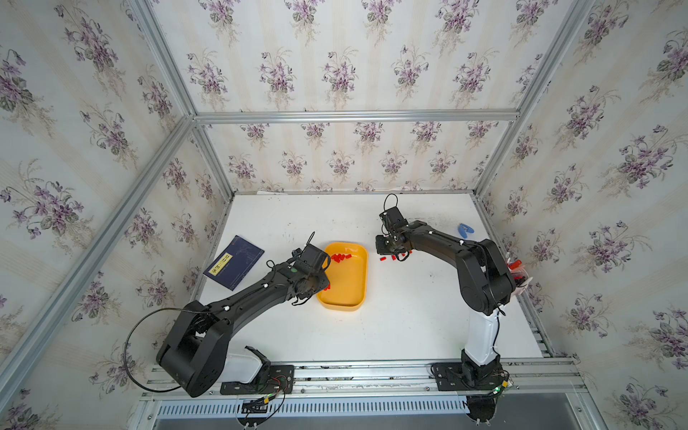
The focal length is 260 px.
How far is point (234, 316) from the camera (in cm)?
45.9
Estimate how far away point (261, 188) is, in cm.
125.4
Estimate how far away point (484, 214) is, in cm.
121.4
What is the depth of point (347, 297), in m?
0.898
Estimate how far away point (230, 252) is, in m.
0.999
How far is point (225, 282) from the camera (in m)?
0.936
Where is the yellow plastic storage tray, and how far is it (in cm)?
(348, 291), 91.2 cm
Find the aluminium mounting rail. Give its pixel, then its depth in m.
(535, 377), 0.763 m
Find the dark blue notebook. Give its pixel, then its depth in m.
(236, 262), 0.982 m
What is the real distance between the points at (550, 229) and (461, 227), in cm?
29.2
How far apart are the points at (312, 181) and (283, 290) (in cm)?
72.5
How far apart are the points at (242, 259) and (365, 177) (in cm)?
63.3
